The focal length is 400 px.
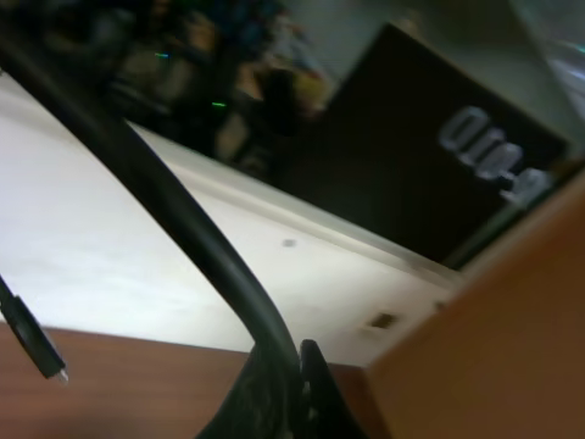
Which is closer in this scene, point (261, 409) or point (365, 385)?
point (261, 409)

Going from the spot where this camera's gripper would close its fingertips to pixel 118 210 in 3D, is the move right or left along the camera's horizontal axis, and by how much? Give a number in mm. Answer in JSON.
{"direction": "left", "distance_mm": 244}

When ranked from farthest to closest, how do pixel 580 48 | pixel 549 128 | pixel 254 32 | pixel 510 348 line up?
pixel 510 348
pixel 549 128
pixel 580 48
pixel 254 32

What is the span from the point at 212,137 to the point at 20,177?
265 mm

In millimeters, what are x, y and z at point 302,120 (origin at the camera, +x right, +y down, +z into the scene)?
(17, -163, 649)

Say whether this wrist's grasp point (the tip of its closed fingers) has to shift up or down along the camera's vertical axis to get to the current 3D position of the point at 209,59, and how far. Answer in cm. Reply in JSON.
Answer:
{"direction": "up", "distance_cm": 25.8}

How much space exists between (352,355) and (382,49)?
80.9 cm

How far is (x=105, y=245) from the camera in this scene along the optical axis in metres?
0.592

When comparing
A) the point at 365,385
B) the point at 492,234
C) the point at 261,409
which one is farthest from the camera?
the point at 365,385

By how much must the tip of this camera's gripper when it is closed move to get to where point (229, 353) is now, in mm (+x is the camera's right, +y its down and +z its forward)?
(-140, 265, 790)

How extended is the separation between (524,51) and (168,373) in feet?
2.832

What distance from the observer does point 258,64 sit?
57.4cm

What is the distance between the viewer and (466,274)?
3.391ft

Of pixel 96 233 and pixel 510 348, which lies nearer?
pixel 96 233

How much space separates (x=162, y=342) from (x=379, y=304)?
0.500 m

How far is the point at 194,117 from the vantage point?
597 mm

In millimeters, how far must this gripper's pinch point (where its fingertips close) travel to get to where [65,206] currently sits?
531

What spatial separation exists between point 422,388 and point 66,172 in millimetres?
960

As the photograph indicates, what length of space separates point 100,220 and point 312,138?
0.356 m

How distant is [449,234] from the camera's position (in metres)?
0.951

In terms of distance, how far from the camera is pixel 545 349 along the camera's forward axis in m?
0.842

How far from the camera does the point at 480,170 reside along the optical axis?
2.733 ft

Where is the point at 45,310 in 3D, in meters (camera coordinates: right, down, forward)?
(-0.402, 0.148, 0.641)

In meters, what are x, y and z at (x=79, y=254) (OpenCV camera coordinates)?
(-0.317, 0.052, 0.588)

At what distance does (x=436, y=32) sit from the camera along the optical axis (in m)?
0.611

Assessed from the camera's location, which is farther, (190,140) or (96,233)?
(190,140)

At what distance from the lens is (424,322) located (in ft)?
3.545
